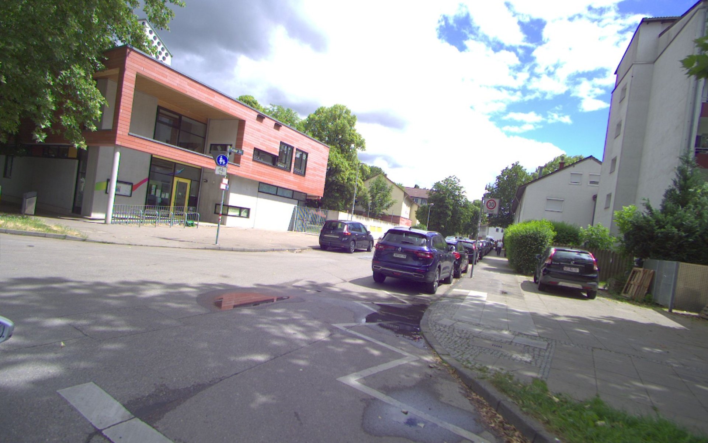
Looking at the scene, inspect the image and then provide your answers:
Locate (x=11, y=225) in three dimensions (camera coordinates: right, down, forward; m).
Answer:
(-11.09, -0.20, 11.74)

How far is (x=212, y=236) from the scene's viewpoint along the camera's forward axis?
1687 cm

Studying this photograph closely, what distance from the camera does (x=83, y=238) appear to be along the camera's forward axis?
11312 millimetres

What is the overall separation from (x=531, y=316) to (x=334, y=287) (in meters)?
4.58

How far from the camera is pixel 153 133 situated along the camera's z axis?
70.6ft

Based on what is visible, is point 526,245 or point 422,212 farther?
point 422,212

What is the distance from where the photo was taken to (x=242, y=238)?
17.6m

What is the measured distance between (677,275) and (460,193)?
189 ft

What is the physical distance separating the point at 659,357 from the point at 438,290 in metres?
5.35

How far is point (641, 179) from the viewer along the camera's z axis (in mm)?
25952

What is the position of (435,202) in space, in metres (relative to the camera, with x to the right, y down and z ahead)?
(14.98, -5.27, 68.28)

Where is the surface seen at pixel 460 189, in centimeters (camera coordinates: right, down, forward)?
(1970, -757, 6822)

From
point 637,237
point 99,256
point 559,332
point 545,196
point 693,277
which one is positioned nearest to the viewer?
point 559,332

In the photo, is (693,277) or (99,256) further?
(693,277)

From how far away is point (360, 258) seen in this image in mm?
16686

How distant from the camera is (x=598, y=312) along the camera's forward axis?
999 cm

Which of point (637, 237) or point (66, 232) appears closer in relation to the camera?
point (66, 232)

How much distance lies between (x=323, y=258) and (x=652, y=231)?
12789mm

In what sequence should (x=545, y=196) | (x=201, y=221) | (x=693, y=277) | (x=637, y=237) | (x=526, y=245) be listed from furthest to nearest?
(x=545, y=196) > (x=201, y=221) > (x=526, y=245) > (x=637, y=237) > (x=693, y=277)

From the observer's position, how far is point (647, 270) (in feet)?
45.8

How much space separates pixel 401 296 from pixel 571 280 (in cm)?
687

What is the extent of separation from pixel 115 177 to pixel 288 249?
28.7 feet

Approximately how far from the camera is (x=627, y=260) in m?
17.7
